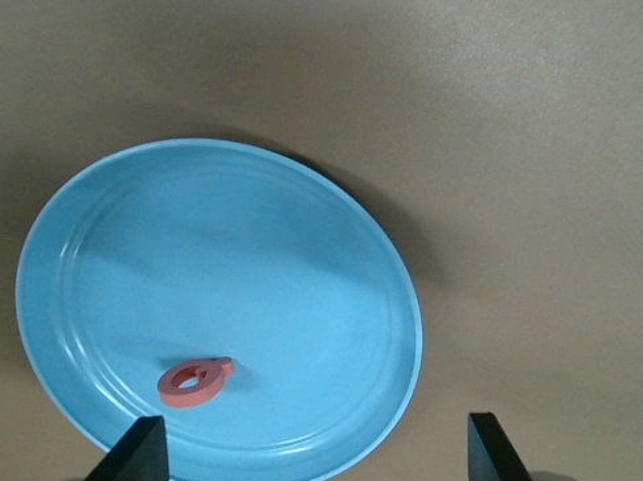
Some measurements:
(1) The gripper needs to line up with the blue plate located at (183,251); what side-to-side move does that take in m? Reply in plain English.
Solution: To be in line with the blue plate, the fingertips should slide 0.07 metres to the left.
(2) To aim the TCP right at the blue plate, is that up or down in the image? Reply in plain English.
Solution: Seen from the hand camera, aiming at the blue plate calls for a shift up.
